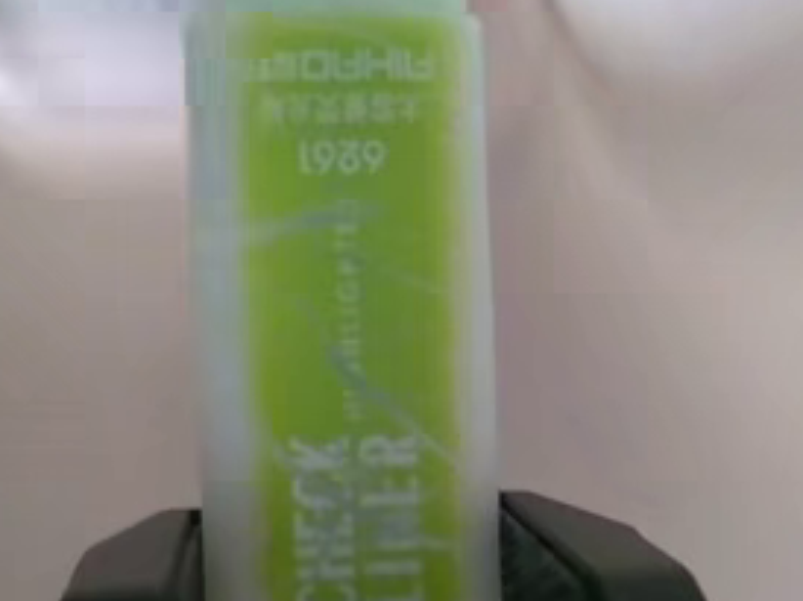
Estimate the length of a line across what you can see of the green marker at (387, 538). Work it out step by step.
True size ≈ 2.3 cm
Opposite edges: (210, 543), (497, 535)
Size in pixels = √((497 − 210)² + (543 − 535)²) = 287 px
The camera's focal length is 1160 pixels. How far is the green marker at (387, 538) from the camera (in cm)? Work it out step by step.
Distance from the camera = focal length × true size ÷ size in pixels = 1160 × 2.3 ÷ 287 = 9.3 cm
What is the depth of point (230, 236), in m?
0.093
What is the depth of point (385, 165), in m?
0.093
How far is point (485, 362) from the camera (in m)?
0.095
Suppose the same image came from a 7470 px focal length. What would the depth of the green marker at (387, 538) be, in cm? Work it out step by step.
Distance from the camera = focal length × true size ÷ size in pixels = 7470 × 2.3 ÷ 287 = 59.9 cm
